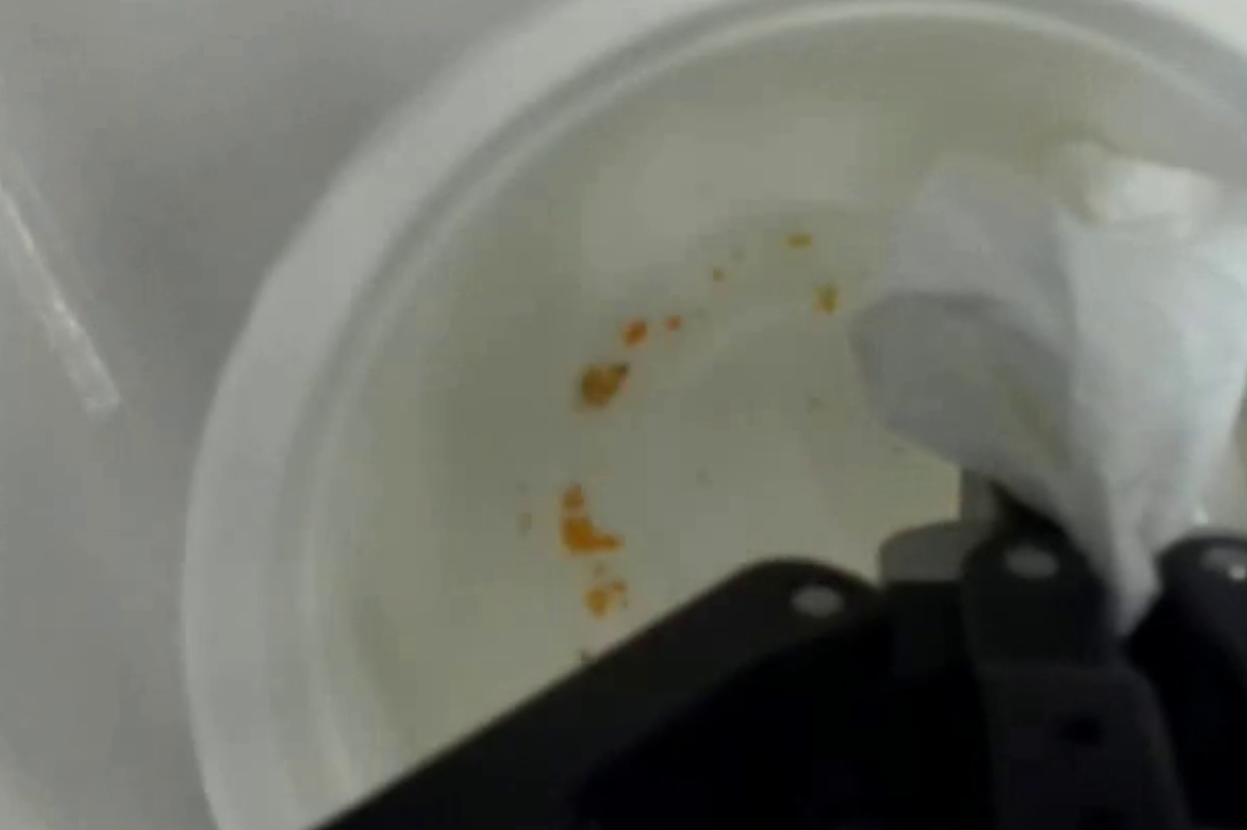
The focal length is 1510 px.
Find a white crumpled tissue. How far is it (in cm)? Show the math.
Position in the image: (1076, 328)
Edge pixels: (879, 272), (1237, 425)
Size in the image = sqrt((1237 - 879)**2 + (425 - 272)**2) = 389 px
Actual size ~ 3.7 cm
Depth = focal length * actual size / size in the image = 1510 * 3.7 / 389 = 14.4 cm
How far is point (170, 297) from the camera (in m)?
0.201
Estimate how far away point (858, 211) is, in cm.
21.1
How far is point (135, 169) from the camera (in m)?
0.197
